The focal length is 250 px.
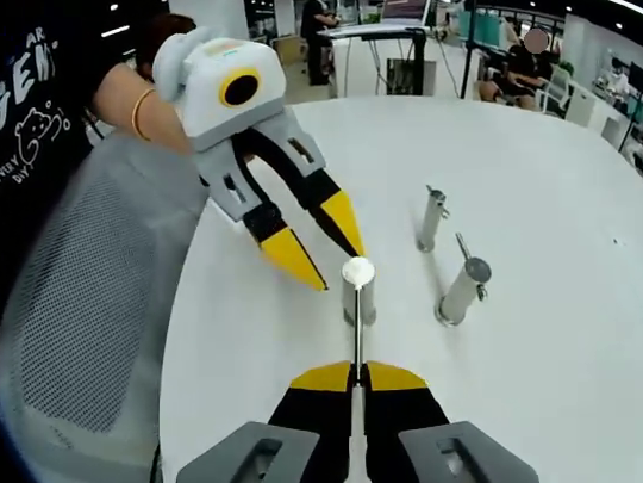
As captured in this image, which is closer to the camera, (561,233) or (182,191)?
(561,233)

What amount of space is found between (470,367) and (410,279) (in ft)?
0.302

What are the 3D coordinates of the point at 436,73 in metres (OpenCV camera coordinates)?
(0.886, -1.380, 1.563)

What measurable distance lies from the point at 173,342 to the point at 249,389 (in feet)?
0.303

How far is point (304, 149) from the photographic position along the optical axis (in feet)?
0.580

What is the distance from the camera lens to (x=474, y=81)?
4.946 feet

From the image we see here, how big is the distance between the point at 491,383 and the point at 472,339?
0.041 m

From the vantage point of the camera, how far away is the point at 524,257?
0.657 feet

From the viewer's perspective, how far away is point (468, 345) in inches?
6.33

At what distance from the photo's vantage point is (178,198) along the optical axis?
328 mm

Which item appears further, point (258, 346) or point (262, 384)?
point (258, 346)

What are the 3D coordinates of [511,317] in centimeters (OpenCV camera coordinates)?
(16.2, 6.5, 16.5)

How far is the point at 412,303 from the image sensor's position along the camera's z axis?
0.193 m

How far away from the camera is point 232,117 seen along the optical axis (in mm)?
145

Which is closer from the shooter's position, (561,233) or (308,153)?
(308,153)

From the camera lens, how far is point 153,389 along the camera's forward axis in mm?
225

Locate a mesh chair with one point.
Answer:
(81, 319)

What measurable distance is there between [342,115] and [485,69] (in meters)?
2.156
